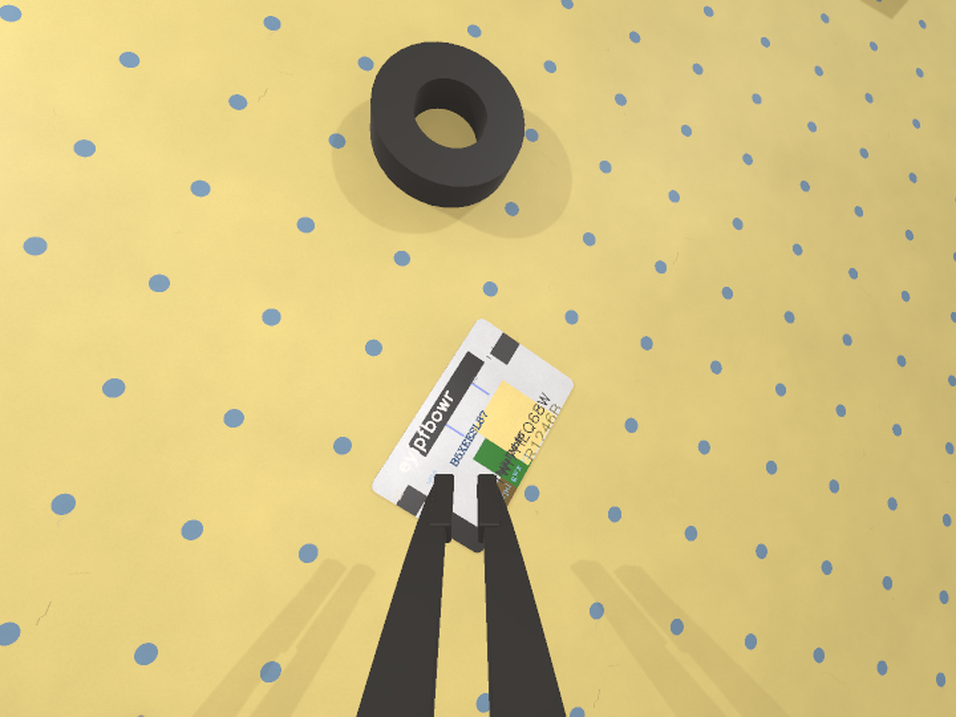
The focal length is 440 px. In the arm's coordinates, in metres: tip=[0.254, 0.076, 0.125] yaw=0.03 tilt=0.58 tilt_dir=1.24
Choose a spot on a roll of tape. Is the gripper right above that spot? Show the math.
Roll of tape: at (457, 93)
Going straight down, the gripper lands at: (443, 468)
Offset right in the image ≈ 0.000 m
Offset up in the image ≈ 0.164 m
Image right, in the arm's axes = (cos(yaw), sin(yaw)) = (cos(0.03), sin(0.03)) = (1.000, 0.030)
Image up, in the arm's axes = (-sin(yaw), cos(yaw)) = (-0.030, 1.000)
Move = offset right × image right + offset up × image up = 0.000 × (1.000, 0.030) + 0.164 × (-0.030, 1.000) = (-0.005, 0.164) m
Target = tip + move = (0.254, 0.076) + (-0.005, 0.164) = (0.249, 0.240) m
Distance to move = √((-0.005)² + 0.164²) = 0.164 m
Lined up (within 0.02 m)? 0.164 ≥ 0.02, so no
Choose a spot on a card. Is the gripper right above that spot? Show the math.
Card: at (476, 428)
Going straight down, the gripper lands at: (443, 468)
Offset right in the image ≈ 0.014 m
Offset up in the image ≈ 0.017 m
Image right, in the arm's axes = (cos(yaw), sin(yaw)) = (cos(0.03), sin(0.03)) = (1.000, 0.030)
Image up, in the arm's axes = (-sin(yaw), cos(yaw)) = (-0.030, 1.000)
Move = offset right × image right + offset up × image up = 0.014 × (1.000, 0.030) + 0.017 × (-0.030, 1.000) = (0.013, 0.017) m
Target = tip + move = (0.254, 0.076) + (0.013, 0.017) = (0.267, 0.093) m
Distance to move = √(0.013² + 0.017²) = 0.021 m
Lined up (within 0.02 m)? 0.021 ≥ 0.02, so no
